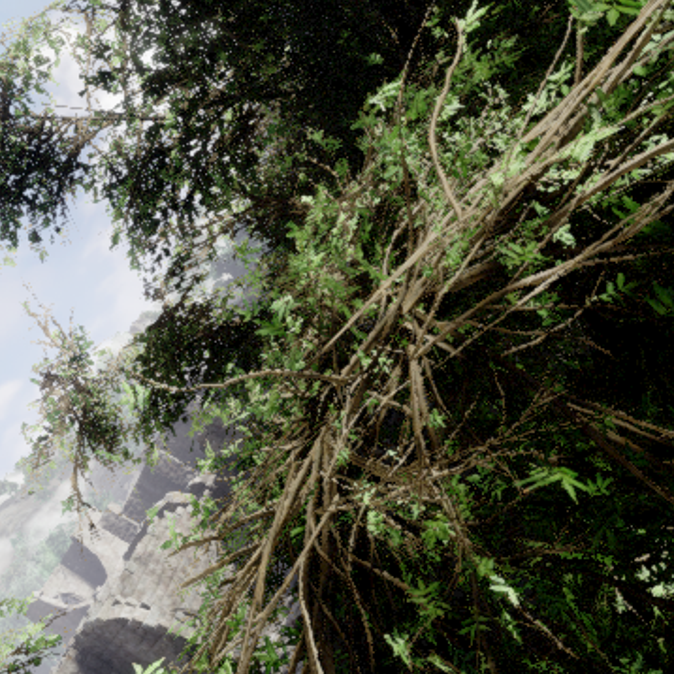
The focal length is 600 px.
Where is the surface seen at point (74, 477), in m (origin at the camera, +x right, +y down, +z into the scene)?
(-2.71, 1.41, 6.14)

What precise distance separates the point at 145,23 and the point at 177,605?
91.4 ft

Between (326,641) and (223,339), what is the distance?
15.6ft

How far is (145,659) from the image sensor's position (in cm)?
2338

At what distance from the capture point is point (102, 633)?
2326cm

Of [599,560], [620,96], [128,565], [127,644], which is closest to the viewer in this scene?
[599,560]

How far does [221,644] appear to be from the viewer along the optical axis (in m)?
1.58

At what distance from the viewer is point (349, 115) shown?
511cm

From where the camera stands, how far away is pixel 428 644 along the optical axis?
28.7 feet

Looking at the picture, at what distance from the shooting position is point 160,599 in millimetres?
27388

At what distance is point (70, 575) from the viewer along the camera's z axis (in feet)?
162

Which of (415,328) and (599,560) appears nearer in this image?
(599,560)

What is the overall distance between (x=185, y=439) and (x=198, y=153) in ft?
121

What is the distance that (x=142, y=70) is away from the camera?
4171 mm

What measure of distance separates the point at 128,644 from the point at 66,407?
2086 cm

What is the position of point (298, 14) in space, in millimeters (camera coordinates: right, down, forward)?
(-308, -2594, 4503)

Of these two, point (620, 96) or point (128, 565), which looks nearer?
point (620, 96)

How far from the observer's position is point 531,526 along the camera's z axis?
47.3 inches

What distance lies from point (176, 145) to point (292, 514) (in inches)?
154

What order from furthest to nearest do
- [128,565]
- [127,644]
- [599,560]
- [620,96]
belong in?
[128,565], [127,644], [620,96], [599,560]

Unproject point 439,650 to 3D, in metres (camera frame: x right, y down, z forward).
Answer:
(1.23, 3.95, 8.77)

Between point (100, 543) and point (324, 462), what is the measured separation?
165ft
